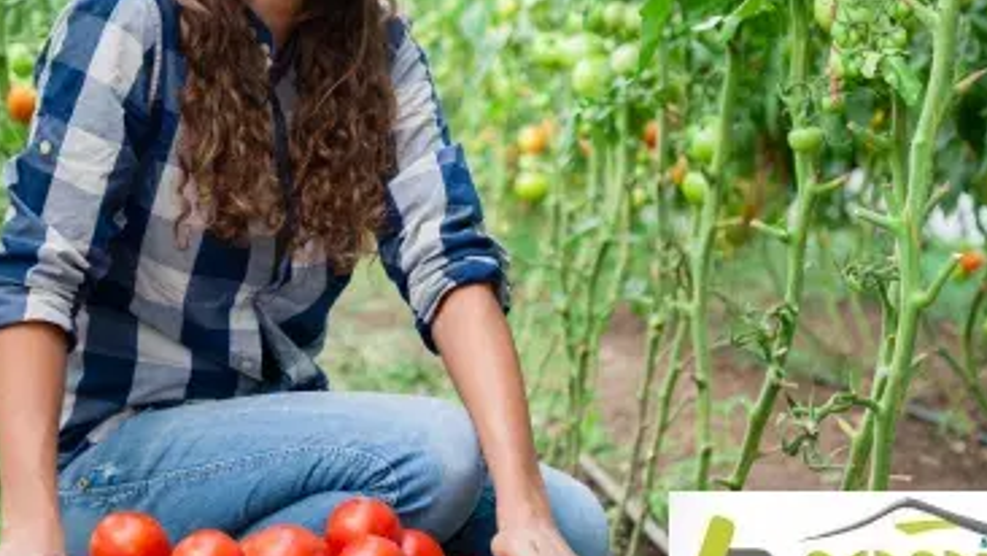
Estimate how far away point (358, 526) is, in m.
1.818
